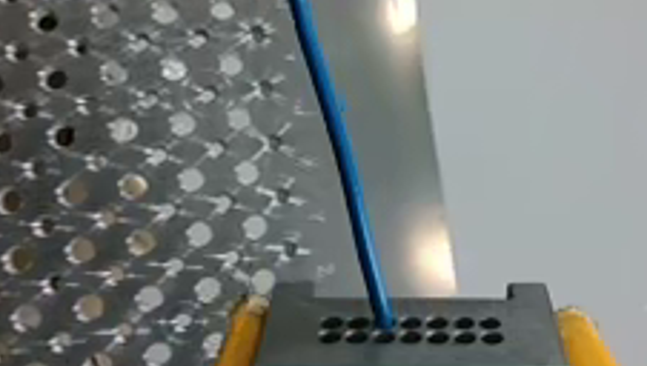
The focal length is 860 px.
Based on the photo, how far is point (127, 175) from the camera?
1.017ft

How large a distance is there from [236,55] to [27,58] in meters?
0.07

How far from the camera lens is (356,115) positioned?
32.1 centimetres

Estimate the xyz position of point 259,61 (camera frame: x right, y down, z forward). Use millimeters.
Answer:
(-23, -44, 320)

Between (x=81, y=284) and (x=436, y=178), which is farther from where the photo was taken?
(x=436, y=178)

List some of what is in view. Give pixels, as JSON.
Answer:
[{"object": "blue cable", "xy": [327, 95]}, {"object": "black connector", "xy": [413, 338]}]

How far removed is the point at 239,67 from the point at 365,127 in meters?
0.05

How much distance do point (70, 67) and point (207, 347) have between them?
0.357 ft

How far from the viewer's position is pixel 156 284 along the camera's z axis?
308 millimetres

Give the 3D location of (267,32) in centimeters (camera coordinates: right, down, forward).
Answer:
(-2.0, -5.5, 32.0)

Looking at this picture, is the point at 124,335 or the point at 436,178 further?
the point at 436,178

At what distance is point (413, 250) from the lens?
1.054 feet

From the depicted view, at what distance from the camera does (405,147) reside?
12.73 inches

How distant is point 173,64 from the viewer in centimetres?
31.5

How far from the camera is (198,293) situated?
1.015ft

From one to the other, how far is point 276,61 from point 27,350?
132mm

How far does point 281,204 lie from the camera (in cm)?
31.7
